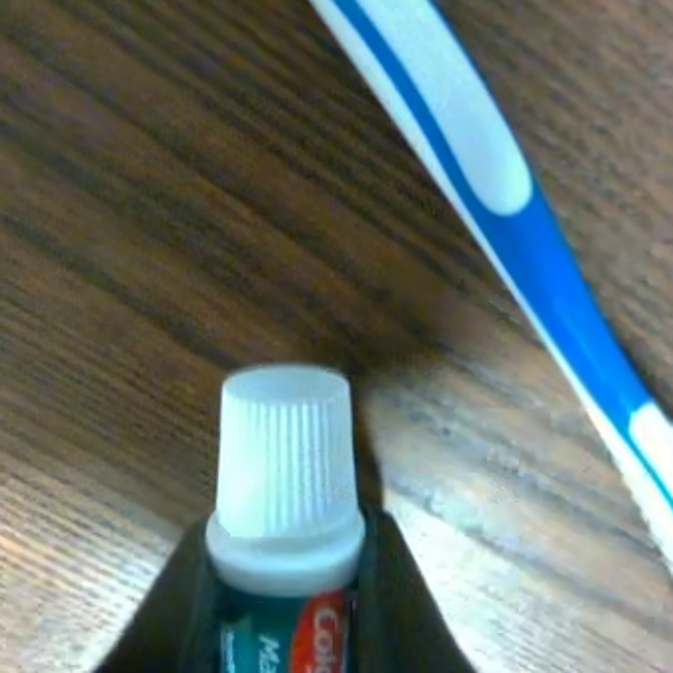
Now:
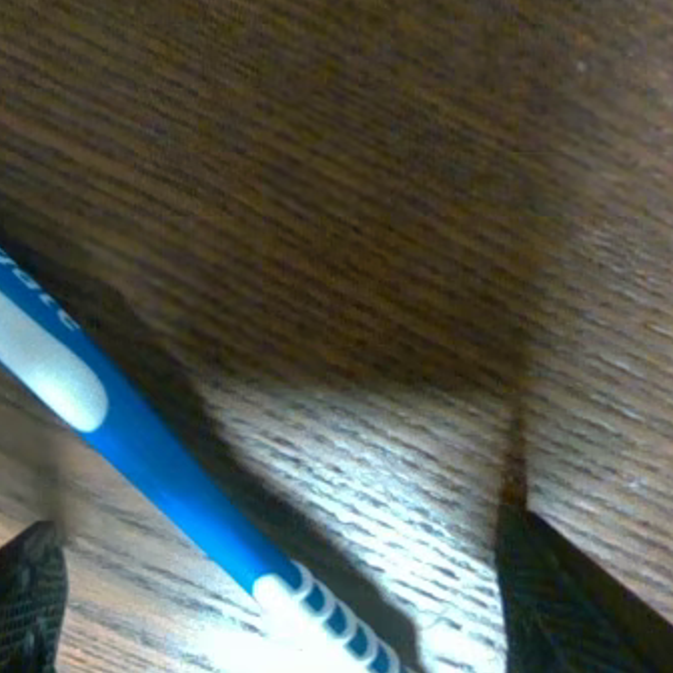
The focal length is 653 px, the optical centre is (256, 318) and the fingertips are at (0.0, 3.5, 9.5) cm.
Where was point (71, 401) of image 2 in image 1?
[497, 173]
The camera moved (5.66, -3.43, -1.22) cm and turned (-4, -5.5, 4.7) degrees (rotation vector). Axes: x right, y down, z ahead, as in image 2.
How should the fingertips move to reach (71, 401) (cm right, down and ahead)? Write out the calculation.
Match in image 1: (497, 173)
Lens distortion: small
With the camera's turn undone = (497, 173) rotated by (4, 5.5, -4.7) degrees = (561, 94)
Disparity in x = 561 - 71 = 490 px
Pixels from centre = 561 - 256 = 305 px
Depth = (focal length × move right - pixels from centre × move ahead) / disparity = (653 × 5.66 - 305 × (-1.22)) / 490 = (3695.98 - (-372.1)) / 490 = 4068.08 / 490 = 8.3 cm
Right of the camera = (x - centre x) × depth / focal length = (71 - 256) × 8.3 / 653 = -2.4 cm
Down from the camera = (y - centre y) × depth / focal length = (401 - 318) × 8.3 / 653 = 1.1 cm
Offset = (right, down, depth) - fingertips = (-2.4, 1.1, 8.3) - (0.0, 3.5, 9.5) = (-2.4, -2.4, -1.2) cm
Between the fingers? no
